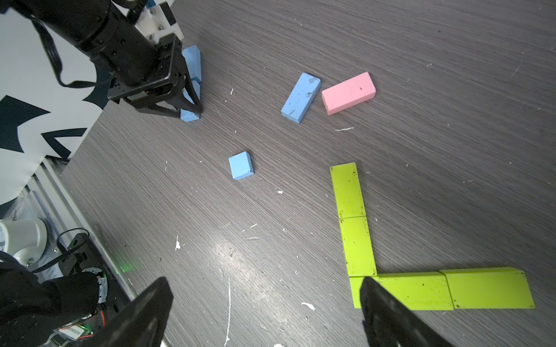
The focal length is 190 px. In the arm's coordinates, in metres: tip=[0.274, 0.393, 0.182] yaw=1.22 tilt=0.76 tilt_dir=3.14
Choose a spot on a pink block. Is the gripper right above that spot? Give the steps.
Pink block: pixel (356, 90)
Spot straight below the gripper: (310, 248)
Error right in the picture ≈ 0.067 m
Error up in the picture ≈ 0.182 m
Picture right, in the arm's axes = (cos(yaw), sin(yaw)) = (cos(1.22), sin(1.22)) = (0.344, 0.939)
Picture up, in the arm's axes = (-sin(yaw), cos(yaw)) = (-0.939, 0.344)
Move = error right * picture right + error up * picture up = 0.067 * (0.344, 0.939) + 0.182 * (-0.939, 0.344) = (-0.148, 0.126) m
Target = tip + move = (0.274, 0.393) + (-0.148, 0.126) = (0.126, 0.519) m
Distance to move = sqrt((-0.148)^2 + 0.126^2) = 0.194 m
Lined up (within 0.02 m)? 0.194 >= 0.02, so no
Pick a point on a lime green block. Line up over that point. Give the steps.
Lime green block: pixel (493, 287)
Spot straight below the gripper: (310, 248)
Error right in the picture ≈ 0.169 m
Error up in the picture ≈ -0.023 m
Picture right, in the arm's axes = (cos(yaw), sin(yaw)) = (cos(1.22), sin(1.22)) = (0.344, 0.939)
Picture up, in the arm's axes = (-sin(yaw), cos(yaw)) = (-0.939, 0.344)
Move = error right * picture right + error up * picture up = 0.169 * (0.344, 0.939) + (-0.023) * (-0.939, 0.344) = (0.080, 0.151) m
Target = tip + move = (0.274, 0.393) + (0.080, 0.151) = (0.354, 0.544) m
Distance to move = sqrt(0.080^2 + 0.151^2) = 0.171 m
Already lined up (within 0.02 m)? 0.171 >= 0.02, so no
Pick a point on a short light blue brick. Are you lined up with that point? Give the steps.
Short light blue brick: pixel (192, 53)
Spot straight below the gripper: (310, 248)
Error right in the picture ≈ -0.191 m
Error up in the picture ≈ 0.302 m
Picture right, in the arm's axes = (cos(yaw), sin(yaw)) = (cos(1.22), sin(1.22)) = (0.344, 0.939)
Picture up, in the arm's axes = (-sin(yaw), cos(yaw)) = (-0.939, 0.344)
Move = error right * picture right + error up * picture up = -0.191 * (0.344, 0.939) + 0.302 * (-0.939, 0.344) = (-0.349, -0.075) m
Target = tip + move = (0.274, 0.393) + (-0.349, -0.075) = (-0.075, 0.318) m
Distance to move = sqrt((-0.349)^2 + (-0.075)^2) = 0.357 m
Lined up (within 0.02 m)? 0.357 >= 0.02, so no
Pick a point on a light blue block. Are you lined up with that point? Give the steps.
Light blue block: pixel (304, 93)
Spot straight below the gripper: (310, 248)
Error right in the picture ≈ 0.002 m
Error up in the picture ≈ 0.191 m
Picture right, in the arm's axes = (cos(yaw), sin(yaw)) = (cos(1.22), sin(1.22)) = (0.344, 0.939)
Picture up, in the arm's axes = (-sin(yaw), cos(yaw)) = (-0.939, 0.344)
Move = error right * picture right + error up * picture up = 0.002 * (0.344, 0.939) + 0.191 * (-0.939, 0.344) = (-0.179, 0.068) m
Target = tip + move = (0.274, 0.393) + (-0.179, 0.068) = (0.095, 0.461) m
Distance to move = sqrt((-0.179)^2 + 0.068^2) = 0.191 m
Lined up (within 0.02 m)? 0.191 >= 0.02, so no
